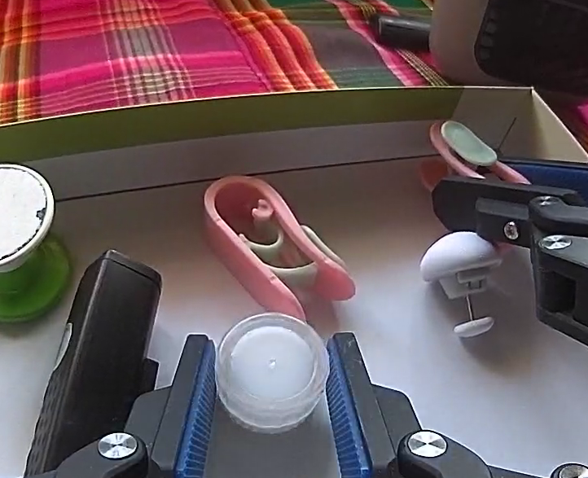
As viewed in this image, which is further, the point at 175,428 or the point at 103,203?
the point at 103,203

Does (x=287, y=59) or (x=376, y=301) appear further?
(x=287, y=59)

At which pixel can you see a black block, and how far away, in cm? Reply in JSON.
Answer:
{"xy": [100, 344], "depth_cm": 10.3}

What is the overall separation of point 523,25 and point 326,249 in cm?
14.8

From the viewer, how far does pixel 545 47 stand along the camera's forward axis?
20.4 cm

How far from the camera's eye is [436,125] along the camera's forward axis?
0.17 metres

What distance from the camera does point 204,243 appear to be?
0.500 ft

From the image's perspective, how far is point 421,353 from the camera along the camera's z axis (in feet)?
0.47

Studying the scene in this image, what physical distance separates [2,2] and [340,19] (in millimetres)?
197

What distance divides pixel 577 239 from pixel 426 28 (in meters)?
0.19

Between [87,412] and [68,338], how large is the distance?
0.02m

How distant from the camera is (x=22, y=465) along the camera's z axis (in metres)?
0.10

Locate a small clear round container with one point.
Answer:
(271, 382)

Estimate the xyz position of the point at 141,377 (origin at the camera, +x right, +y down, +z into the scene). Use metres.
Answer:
(-0.035, 0.032, 0.110)

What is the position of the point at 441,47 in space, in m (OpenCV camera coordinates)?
(0.071, -0.090, 0.220)

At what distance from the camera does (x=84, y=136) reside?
0.14 m

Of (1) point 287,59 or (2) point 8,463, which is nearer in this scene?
(2) point 8,463

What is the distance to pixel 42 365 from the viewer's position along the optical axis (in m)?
0.12

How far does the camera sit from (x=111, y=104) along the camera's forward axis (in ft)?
0.61
